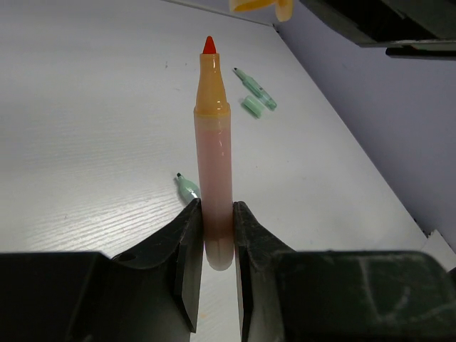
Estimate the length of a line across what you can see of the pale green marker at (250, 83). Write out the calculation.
True size ≈ 11.5 cm
Edge pixels: (234, 68), (274, 107)
Size in pixels = √((274 − 234)² + (107 − 68)²) = 56 px
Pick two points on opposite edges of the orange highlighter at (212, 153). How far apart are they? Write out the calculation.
True size ≈ 1.3 cm
Edge pixels: (197, 153), (230, 153)
Size in pixels = 230 − 197 = 33 px
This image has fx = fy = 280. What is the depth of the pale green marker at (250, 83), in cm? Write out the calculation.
Distance = focal length × true size / size in pixels = 280 × 11.5 / 56 = 57.5 cm
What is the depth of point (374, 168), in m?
0.681
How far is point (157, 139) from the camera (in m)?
0.376
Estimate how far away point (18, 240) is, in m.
0.240
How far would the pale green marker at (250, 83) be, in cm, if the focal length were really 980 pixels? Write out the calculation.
Distance = focal length × true size / size in pixels = 980 × 11.5 / 56 = 201.2 cm
